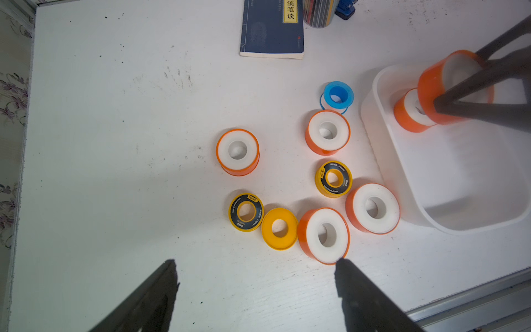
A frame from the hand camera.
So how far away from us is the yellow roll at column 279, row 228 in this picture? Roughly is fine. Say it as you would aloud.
two hundred ninety-one millimetres

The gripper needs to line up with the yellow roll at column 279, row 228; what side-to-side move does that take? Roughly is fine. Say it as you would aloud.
right by twenty-six millimetres

